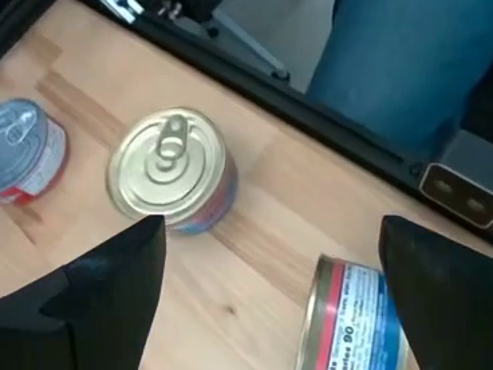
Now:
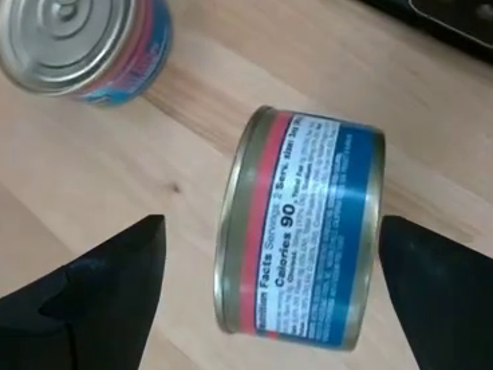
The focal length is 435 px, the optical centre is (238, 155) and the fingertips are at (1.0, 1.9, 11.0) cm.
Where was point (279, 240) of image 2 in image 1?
[342, 352]
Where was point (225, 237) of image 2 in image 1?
[304, 350]
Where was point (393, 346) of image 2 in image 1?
out of view
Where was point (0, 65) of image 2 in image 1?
[110, 197]
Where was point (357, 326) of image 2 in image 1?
out of view
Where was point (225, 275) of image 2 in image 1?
out of view
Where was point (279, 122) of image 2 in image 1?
[337, 268]
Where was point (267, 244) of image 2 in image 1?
[334, 354]
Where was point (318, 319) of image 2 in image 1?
out of view
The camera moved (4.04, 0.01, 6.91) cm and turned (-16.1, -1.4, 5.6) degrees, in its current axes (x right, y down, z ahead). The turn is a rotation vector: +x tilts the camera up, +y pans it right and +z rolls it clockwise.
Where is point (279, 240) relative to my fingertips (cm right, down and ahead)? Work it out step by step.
Match in image 1: (342, 352)
Lens distortion: small
Corrected for the turn = (342, 352) rotated by (16.1, 1.4, -5.6) degrees = (357, 209)
Parallax in x = 357 − 279 = 78 px
Pixels from centre = 357 − 238 = 119 px
Depth = (focal length × move right − pixels from centre × move ahead) ÷ parallax = (435 × 4.04 − 119 × 6.91) ÷ 78 = (1757.4 − 822.29) ÷ 78 = 935.11 ÷ 78 = 12.0 cm
Right of the camera = (x − centre x) × depth ÷ focal length = (279 − 238) × 12.0 ÷ 435 = 1.1 cm
Down from the camera = (y − centre y) × depth ÷ focal length = (240 − 155) × 12.0 ÷ 435 = 2.3 cm
Offset = (right, down, depth) − fingertips = (1.1, 2.3, 12.0) − (1.0, 1.9, 11.0) = (0.1, 0.4, 1.0) cm
Would the fingertips close on that exact spot? maybe
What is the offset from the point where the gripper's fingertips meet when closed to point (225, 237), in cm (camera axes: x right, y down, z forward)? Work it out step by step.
Match in image 1: (304, 350)
Lens distortion: small
Corrected for the turn = (304, 350) rotated by (16.1, 1.4, -5.6) degrees = (321, 210)
Parallax in x = 321 − 225 = 96 px
Pixels from centre = 321 − 238 = 83 px
Depth = (focal length × move right − pixels from centre × move ahead) ÷ parallax = (435 × 4.04 − 83 × 6.91) ÷ 96 = (1757.4 − 573.53) ÷ 96 = 1183.87 ÷ 96 = 12.3 cm
Right of the camera = (x − centre x) × depth ÷ focal length = (225 − 238) × 12.3 ÷ 435 = -0.4 cm
Down from the camera = (y − centre y) × depth ÷ focal length = (237 − 155) × 12.3 ÷ 435 = 2.3 cm
Offset = (right, down, depth) − fingertips = (-0.4, 2.3, 12.3) − (1.0, 1.9, 11.0) = (-1.4, 0.4, 1.3) cm
Would the fingertips close on that exact spot? maybe
